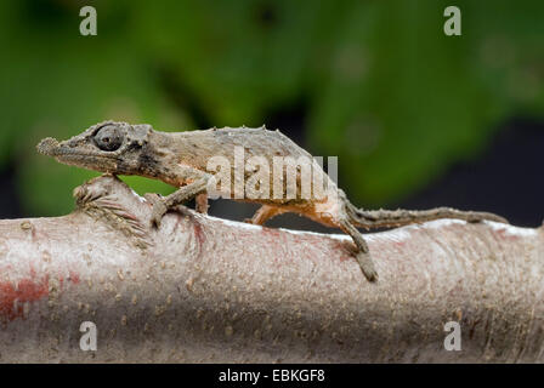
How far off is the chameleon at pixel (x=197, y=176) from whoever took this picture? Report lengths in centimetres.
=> 18.1 cm
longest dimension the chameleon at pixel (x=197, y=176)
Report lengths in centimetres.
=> 7.8 cm
